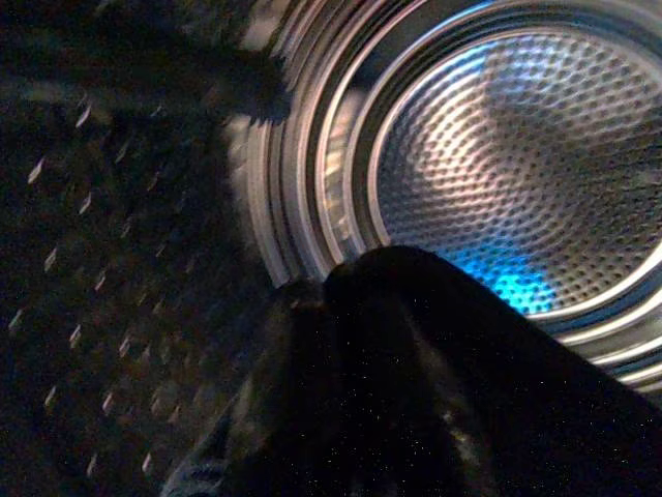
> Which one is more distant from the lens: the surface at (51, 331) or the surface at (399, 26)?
The surface at (399, 26)
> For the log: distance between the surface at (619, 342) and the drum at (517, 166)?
~21.9 cm
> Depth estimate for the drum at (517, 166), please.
~46.0 cm
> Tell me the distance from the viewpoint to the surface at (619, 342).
~44.4 cm
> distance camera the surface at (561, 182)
~44.4 cm
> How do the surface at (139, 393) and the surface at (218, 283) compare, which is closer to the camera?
The surface at (139, 393)
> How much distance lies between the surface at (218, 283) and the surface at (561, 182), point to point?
~39.1 cm
